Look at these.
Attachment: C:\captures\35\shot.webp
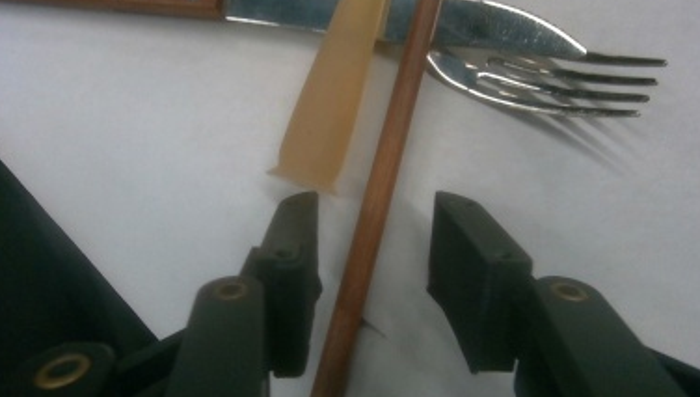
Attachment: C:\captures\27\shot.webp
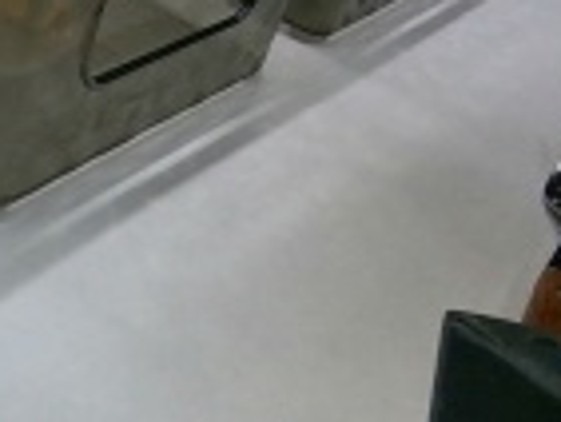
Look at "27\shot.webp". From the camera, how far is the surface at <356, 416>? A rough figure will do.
22 centimeters, roughly.
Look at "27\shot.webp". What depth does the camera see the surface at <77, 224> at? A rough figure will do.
Around 24 centimeters.
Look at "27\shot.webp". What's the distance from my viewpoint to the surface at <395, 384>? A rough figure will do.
It's roughly 23 centimeters from the lens.
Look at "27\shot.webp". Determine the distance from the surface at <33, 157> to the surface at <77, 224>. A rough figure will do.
About 2 centimeters.
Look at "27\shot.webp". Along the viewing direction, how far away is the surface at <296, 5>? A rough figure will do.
Depth: 36 centimeters.
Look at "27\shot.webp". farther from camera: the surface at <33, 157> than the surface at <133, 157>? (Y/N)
N
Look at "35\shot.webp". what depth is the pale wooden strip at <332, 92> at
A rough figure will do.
11 centimeters.
